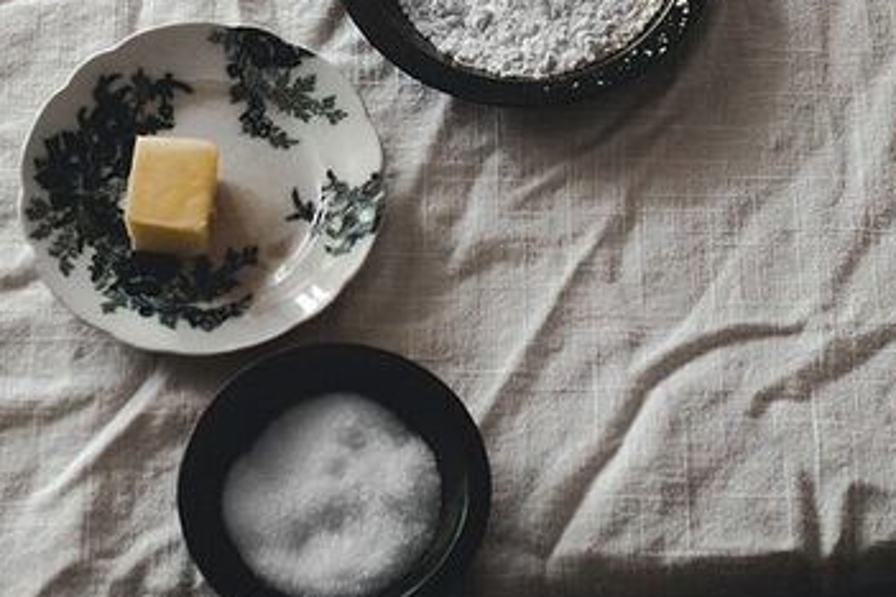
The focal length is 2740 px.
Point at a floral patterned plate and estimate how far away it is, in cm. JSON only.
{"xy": [259, 197], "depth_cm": 103.4}
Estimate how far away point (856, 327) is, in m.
1.02
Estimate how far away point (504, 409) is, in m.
1.00
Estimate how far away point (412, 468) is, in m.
0.99
